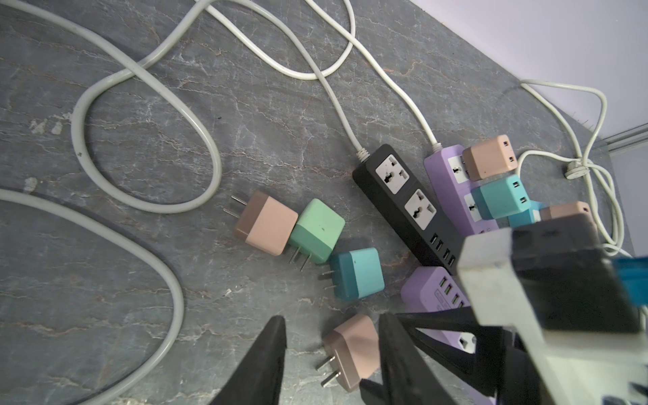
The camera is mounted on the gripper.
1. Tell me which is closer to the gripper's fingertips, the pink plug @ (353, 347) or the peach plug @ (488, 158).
The pink plug
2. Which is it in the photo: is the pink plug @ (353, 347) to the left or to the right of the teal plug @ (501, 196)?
Left
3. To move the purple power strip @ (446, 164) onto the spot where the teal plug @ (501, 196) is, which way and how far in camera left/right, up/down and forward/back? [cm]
5.1 cm right; 3.8 cm down; 2.9 cm back
